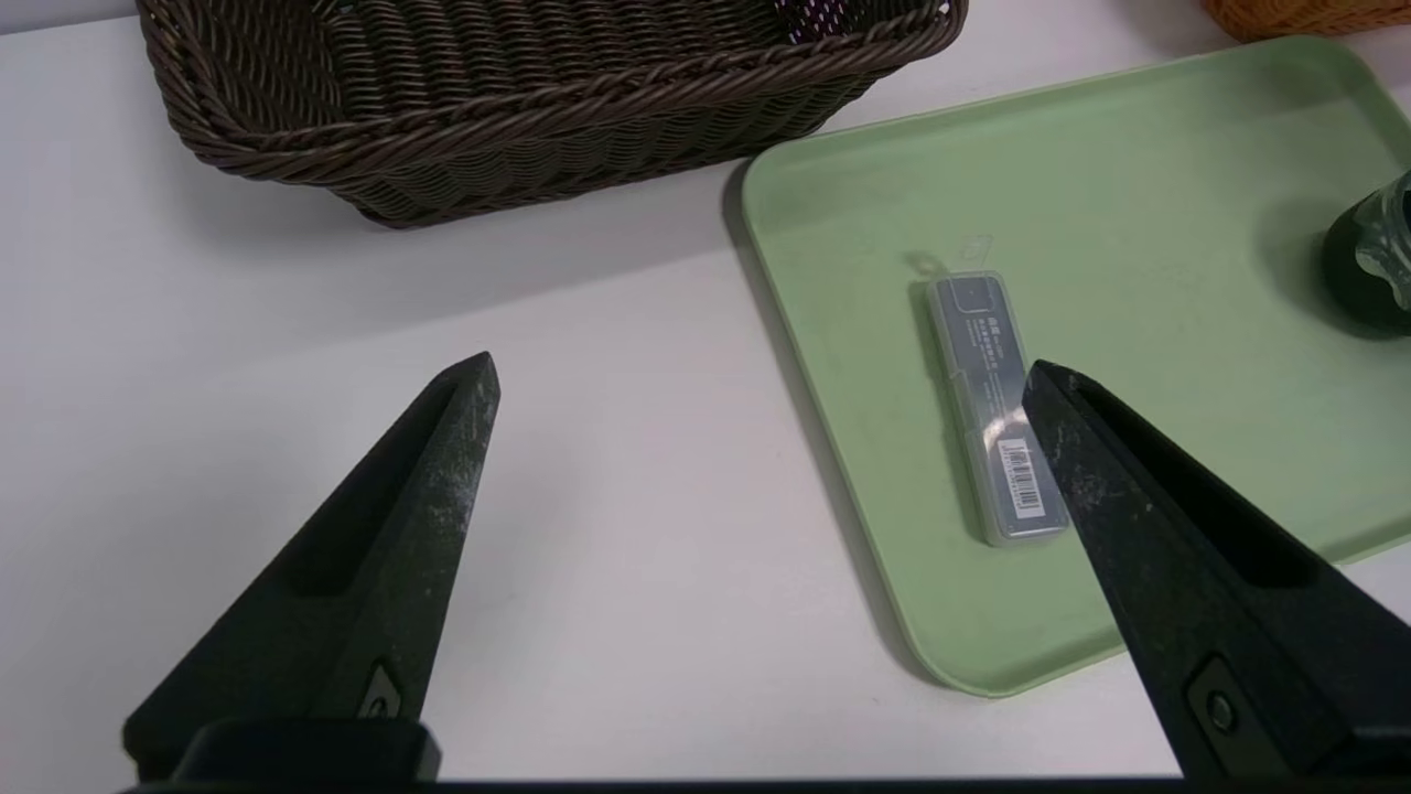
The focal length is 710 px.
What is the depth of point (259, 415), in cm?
30.2
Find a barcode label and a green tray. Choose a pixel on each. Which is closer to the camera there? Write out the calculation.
Barcode label: pixel (1016, 461), depth ≈ 30.2 cm
Green tray: pixel (1143, 189), depth ≈ 37.6 cm
Comparison: 30.2 < 37.6
Closer to the camera: barcode label
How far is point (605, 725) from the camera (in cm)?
27.1
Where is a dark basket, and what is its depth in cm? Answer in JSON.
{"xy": [453, 108], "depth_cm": 24.2}
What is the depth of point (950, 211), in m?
0.361
